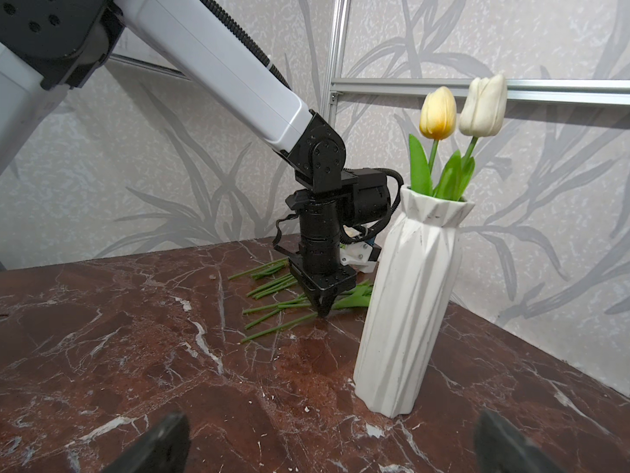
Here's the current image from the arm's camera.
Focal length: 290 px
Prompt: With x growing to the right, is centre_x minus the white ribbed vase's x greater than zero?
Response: no

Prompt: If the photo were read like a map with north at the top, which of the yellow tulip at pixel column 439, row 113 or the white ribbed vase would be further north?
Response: the yellow tulip

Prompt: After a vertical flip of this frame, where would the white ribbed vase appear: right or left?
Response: right

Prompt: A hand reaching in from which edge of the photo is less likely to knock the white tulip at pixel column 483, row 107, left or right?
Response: left

